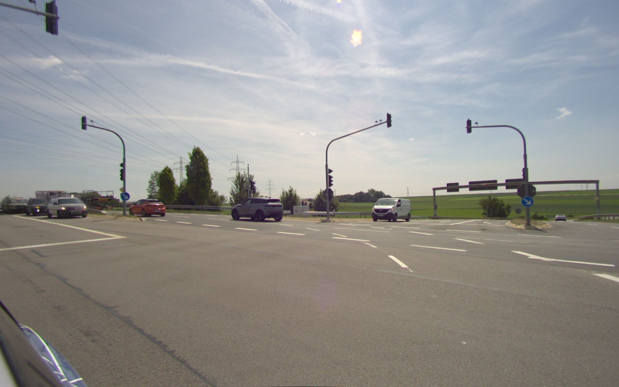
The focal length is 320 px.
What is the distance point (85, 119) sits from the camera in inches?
841

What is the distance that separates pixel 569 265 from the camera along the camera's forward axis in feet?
22.8

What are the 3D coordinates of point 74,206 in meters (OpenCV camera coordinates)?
(-17.31, 1.01, 24.23)

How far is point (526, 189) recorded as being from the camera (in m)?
56.5

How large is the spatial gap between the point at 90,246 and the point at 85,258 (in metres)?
2.58

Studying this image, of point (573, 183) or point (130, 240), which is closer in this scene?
point (130, 240)

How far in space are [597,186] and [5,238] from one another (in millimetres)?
68341

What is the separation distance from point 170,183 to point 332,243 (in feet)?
162

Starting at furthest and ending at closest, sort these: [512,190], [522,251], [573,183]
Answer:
[512,190] → [573,183] → [522,251]

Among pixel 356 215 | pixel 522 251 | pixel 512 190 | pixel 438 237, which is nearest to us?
pixel 522 251

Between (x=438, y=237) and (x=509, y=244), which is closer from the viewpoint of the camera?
(x=509, y=244)

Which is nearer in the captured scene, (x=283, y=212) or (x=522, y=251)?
(x=522, y=251)

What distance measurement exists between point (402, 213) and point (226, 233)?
1710 centimetres

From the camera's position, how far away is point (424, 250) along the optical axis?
8.94 metres

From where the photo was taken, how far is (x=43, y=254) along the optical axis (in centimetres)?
886

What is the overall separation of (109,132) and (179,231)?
39.3ft

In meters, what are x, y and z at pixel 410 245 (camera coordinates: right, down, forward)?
(3.34, 1.64, 10.17)

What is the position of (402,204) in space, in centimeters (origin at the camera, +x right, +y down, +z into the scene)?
(817, 98, 2684)

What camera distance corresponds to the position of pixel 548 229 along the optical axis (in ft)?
61.0

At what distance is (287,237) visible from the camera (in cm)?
1217

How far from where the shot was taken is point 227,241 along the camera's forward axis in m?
11.0

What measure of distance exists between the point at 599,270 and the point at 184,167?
46.9 metres

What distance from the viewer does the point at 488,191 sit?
197ft
